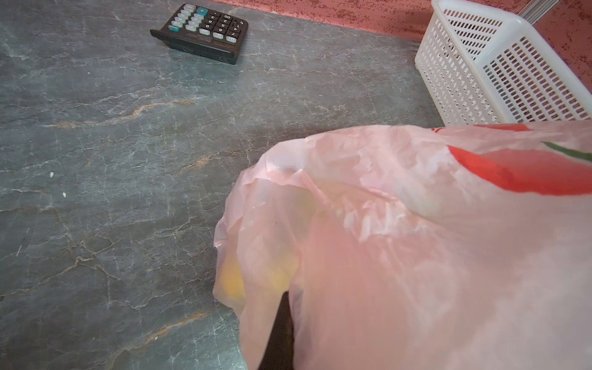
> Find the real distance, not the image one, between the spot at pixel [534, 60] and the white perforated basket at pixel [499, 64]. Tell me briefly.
Somewhere around 5.8 cm.
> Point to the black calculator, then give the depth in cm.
[202, 30], 34.2 cm
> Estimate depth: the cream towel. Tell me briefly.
I can't spot any cream towel.
